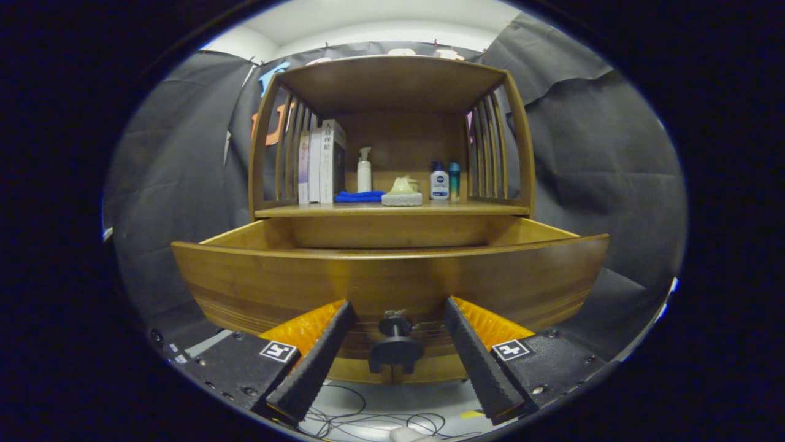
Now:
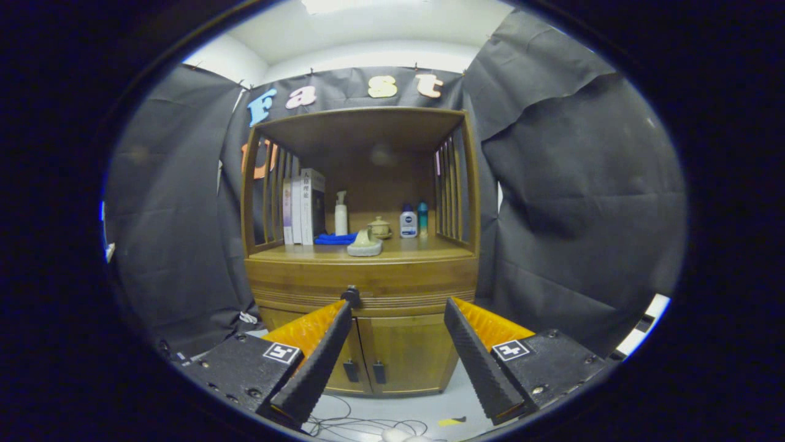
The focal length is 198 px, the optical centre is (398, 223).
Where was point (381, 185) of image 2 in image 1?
[409, 144]
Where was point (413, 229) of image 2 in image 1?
[445, 190]
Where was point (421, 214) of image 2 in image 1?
[452, 175]
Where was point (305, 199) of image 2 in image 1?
[325, 152]
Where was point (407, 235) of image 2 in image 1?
[438, 196]
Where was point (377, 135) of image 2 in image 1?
[409, 88]
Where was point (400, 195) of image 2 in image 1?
[428, 155]
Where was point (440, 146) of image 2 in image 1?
[473, 106]
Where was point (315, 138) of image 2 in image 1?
[340, 89]
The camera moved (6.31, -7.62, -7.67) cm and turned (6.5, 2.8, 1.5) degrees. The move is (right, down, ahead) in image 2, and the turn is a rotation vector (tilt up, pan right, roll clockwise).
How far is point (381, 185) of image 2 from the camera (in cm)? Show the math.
Match in image 1: (409, 144)
Lens distortion: too large to triangulate
Estimated depth ≈ 74.8 cm
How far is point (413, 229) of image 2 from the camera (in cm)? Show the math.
Match in image 1: (445, 190)
Lens distortion: small
With the camera's turn undone = (445, 190) rotated by (-6.5, -2.8, -1.5) degrees = (434, 212)
Disparity in x = 434 - 413 = 21 px
Pixels from centre = 434 - 398 = 36 px
Depth = (focal length × move right - pixels from centre × move ahead) / disparity = (198 × 6.31 - 36 × (-7.67)) / 21 = (1249.38 - (-276.12)) / 21 = 1525.5 / 21 = 72.6 cm
